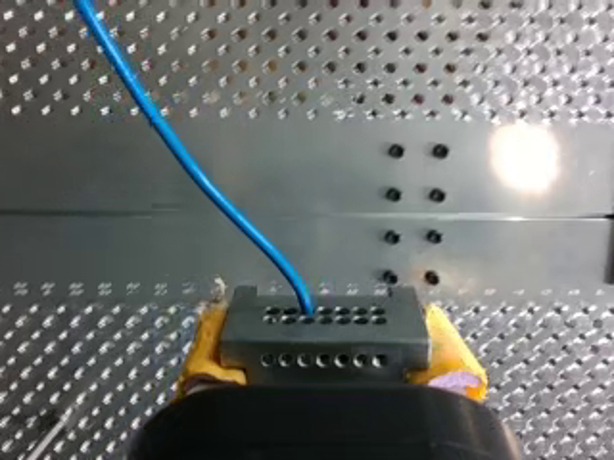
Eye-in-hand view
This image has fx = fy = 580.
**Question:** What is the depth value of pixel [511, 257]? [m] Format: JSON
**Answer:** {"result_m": 0.414}

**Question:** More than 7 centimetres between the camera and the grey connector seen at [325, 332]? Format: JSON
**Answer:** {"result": true}

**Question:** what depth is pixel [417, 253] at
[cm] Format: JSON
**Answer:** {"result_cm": 41.4}

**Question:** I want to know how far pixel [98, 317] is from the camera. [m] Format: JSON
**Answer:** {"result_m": 0.423}

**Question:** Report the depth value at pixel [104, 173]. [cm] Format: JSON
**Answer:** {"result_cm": 40.4}

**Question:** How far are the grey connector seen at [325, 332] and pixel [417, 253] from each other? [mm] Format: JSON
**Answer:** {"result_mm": 310}

